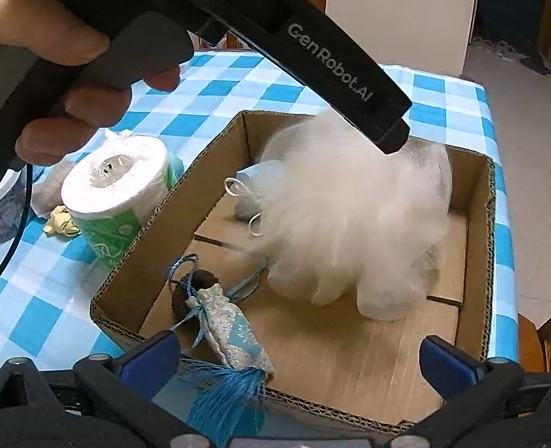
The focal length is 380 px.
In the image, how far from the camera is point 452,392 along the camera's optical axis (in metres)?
0.102

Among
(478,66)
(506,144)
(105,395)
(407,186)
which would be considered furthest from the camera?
(478,66)

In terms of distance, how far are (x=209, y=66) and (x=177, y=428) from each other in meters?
0.669

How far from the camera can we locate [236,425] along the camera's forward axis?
0.752 ft

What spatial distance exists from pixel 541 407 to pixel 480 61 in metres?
2.988

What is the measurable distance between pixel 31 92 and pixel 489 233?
28.0cm

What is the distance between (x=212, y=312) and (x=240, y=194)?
128mm

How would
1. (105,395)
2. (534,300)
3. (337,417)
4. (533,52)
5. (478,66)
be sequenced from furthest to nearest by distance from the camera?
(533,52), (478,66), (534,300), (337,417), (105,395)

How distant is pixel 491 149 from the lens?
415mm

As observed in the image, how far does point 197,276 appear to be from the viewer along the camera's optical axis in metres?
0.277

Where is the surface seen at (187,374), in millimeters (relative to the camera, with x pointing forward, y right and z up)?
(221, -58, -95)

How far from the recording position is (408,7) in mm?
1643

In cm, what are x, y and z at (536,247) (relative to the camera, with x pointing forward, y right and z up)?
(117.0, 99.1, -7.3)

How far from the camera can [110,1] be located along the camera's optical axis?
0.093 meters

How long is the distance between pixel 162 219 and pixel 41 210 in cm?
22.5

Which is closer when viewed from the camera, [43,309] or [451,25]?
[43,309]

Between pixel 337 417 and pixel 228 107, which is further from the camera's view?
pixel 228 107

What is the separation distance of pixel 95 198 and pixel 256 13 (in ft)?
0.739

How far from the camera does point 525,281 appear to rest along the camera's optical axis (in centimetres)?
108.1

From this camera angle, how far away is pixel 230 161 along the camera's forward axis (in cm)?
36.4

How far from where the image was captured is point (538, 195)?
53.20 inches

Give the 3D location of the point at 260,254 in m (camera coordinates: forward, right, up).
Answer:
(0.314, -0.013, -0.026)
